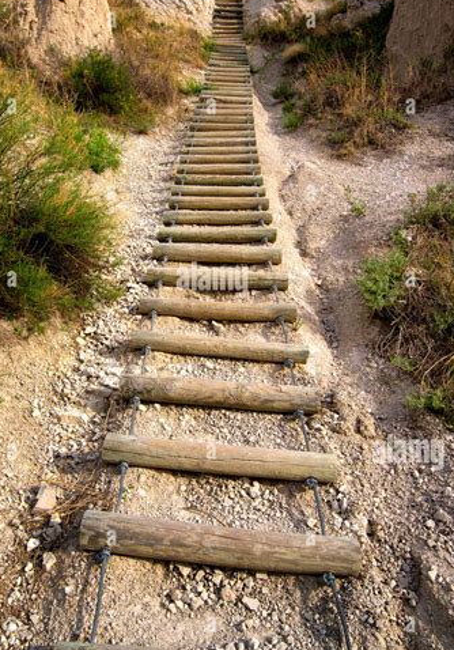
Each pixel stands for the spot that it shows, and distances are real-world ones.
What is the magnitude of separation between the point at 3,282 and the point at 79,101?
5.19 m

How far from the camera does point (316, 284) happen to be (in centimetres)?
517

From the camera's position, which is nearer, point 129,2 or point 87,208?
point 87,208

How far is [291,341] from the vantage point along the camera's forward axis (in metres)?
4.30

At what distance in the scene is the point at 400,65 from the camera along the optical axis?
927 centimetres

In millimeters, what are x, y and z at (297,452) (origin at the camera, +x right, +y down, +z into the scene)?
(479, 871, 3234)

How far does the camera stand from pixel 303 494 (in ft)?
10.4

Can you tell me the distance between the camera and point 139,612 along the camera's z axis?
2.51 metres

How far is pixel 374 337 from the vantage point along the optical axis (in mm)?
4326

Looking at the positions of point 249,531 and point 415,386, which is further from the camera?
point 415,386

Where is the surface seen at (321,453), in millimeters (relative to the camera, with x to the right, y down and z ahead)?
(651, 886, 3260)

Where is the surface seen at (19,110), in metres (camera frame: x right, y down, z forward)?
(-1.99, -2.06, 4.32)

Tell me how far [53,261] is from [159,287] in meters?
1.12

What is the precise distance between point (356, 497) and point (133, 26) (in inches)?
480

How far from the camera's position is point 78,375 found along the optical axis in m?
3.76

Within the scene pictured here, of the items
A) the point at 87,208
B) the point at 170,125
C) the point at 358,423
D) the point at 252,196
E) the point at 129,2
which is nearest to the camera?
the point at 358,423

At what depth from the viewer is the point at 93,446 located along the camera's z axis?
330cm

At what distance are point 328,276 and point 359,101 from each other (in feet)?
16.1

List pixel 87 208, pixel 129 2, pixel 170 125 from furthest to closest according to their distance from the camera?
pixel 129 2 → pixel 170 125 → pixel 87 208

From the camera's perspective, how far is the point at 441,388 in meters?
3.73

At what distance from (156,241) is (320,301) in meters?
2.08

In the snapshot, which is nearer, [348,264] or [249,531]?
[249,531]

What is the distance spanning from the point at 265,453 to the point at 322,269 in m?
2.74
